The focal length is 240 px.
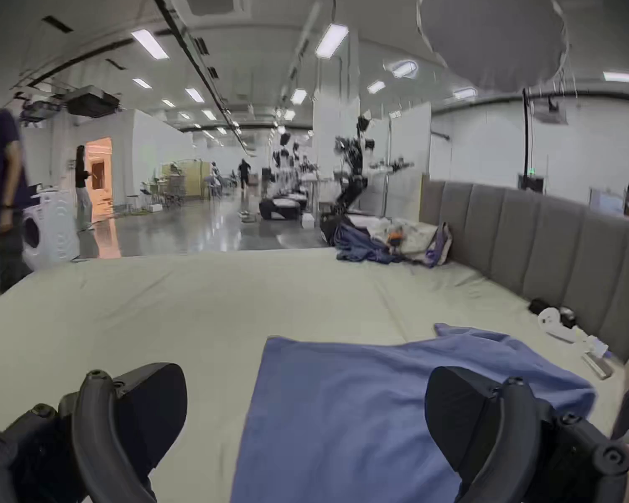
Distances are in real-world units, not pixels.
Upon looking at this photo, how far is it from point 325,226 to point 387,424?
8.260 feet

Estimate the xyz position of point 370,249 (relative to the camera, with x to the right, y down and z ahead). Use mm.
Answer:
(231, -10, 972)

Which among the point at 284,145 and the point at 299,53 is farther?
the point at 299,53

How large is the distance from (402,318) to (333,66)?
6911mm

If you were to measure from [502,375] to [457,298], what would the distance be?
33.1 centimetres

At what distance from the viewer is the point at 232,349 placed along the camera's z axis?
406 mm

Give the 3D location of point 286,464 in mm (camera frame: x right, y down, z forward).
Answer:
(-31, 248, 203)

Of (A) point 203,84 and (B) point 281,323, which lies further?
(A) point 203,84

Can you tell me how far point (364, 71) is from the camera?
577.5cm

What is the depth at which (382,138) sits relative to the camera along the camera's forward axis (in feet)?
11.152

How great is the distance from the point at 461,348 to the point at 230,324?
0.495m

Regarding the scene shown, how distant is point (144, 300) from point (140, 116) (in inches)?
290.80

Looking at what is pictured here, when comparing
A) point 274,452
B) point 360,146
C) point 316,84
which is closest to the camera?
point 274,452

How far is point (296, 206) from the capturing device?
4.095 meters

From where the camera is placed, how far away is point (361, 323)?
0.512 metres

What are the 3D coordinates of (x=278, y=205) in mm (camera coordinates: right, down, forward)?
(-615, -793, 4024)

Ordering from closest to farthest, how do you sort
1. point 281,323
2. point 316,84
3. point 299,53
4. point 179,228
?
point 281,323 → point 179,228 → point 299,53 → point 316,84

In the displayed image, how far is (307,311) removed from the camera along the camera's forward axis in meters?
0.557

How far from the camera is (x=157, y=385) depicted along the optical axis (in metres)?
0.064

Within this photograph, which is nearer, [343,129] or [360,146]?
[360,146]

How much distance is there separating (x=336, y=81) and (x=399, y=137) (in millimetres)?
3798

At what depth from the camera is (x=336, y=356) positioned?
0.398 meters

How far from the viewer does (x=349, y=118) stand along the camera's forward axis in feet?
18.221
